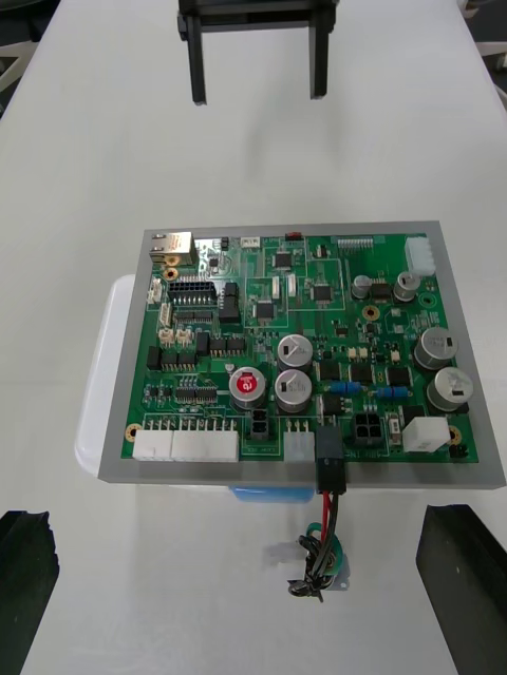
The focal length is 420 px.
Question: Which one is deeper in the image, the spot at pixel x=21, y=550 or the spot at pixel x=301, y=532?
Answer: the spot at pixel x=301, y=532

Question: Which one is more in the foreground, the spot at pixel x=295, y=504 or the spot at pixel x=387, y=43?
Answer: the spot at pixel x=295, y=504

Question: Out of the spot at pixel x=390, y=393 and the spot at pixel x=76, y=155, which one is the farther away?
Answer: the spot at pixel x=76, y=155

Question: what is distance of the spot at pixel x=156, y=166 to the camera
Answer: 21.6 inches

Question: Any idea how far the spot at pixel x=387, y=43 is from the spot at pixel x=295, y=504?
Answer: 27.6 inches

